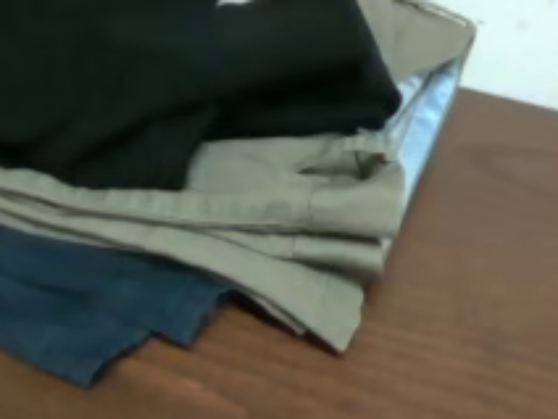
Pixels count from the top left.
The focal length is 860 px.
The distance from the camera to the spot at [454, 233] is 445 mm.
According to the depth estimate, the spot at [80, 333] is 332 mm from the camera.
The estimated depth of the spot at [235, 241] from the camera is 340 mm.
